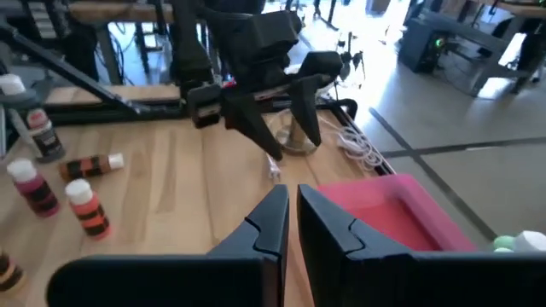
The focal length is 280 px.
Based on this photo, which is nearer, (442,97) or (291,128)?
(291,128)

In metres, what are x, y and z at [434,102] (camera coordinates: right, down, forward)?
(1.605, -0.472, 2.710)

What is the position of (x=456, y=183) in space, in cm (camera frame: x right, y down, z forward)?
(124.5, 22.2, 184.7)

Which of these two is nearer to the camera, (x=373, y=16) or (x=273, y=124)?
(x=273, y=124)

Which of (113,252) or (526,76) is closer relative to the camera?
(113,252)

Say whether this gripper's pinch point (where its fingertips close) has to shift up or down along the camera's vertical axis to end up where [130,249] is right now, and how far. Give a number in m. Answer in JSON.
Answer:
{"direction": "down", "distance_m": 0.128}

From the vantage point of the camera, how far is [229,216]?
0.469 m

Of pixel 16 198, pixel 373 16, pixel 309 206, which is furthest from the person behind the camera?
pixel 373 16

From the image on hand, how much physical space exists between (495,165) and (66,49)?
9.585ft

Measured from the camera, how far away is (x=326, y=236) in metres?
0.074

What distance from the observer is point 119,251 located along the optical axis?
40.5cm

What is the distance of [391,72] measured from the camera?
3241mm

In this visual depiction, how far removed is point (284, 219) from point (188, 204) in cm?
43.7

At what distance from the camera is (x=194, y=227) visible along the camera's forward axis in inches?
17.63

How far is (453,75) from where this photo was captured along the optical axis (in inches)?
124.10

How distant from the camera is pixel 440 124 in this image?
2409 millimetres

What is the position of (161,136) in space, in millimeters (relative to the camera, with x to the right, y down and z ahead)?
(-246, -31, 621)

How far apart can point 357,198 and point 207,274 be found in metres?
0.486

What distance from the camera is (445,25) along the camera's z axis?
300.2 centimetres

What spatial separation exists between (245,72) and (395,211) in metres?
0.378

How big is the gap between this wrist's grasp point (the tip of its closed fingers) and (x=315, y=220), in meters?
0.026

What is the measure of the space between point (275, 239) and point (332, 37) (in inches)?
165.00

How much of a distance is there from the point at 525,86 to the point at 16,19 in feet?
14.960

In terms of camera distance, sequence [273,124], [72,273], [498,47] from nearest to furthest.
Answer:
[72,273] < [273,124] < [498,47]

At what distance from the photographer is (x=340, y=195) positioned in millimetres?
470

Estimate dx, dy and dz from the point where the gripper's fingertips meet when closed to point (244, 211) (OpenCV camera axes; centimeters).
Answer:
(-5.7, 8.6, 37.2)

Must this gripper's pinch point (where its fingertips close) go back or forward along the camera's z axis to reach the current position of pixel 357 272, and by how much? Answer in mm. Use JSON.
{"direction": "back", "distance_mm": 52}
